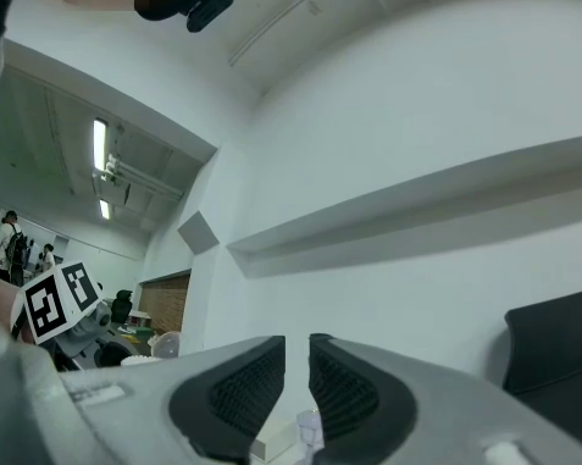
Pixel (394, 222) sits 0.57 m from the camera.
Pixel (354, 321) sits 0.54 m from the camera.
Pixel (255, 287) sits 0.94 m from the camera.
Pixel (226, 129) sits 1.32 m from the camera.
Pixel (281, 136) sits 1.02 m from the camera.
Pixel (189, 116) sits 1.09 m from the camera.
